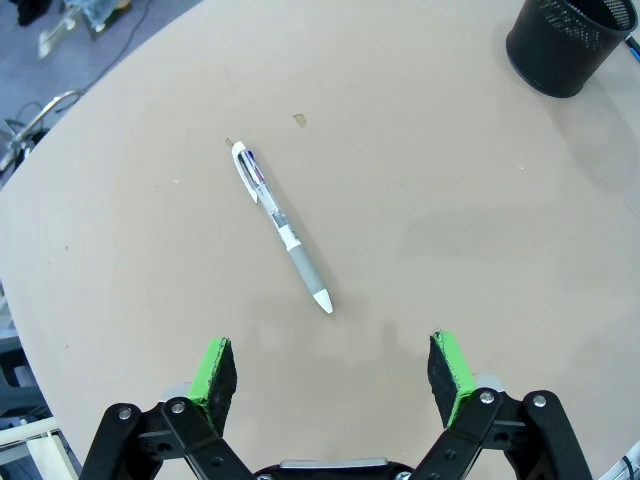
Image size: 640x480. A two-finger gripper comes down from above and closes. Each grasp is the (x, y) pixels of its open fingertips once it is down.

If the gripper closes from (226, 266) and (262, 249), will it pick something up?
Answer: No

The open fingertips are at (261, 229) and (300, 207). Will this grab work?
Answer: Yes

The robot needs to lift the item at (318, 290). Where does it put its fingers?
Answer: [[263, 233], [301, 210]]

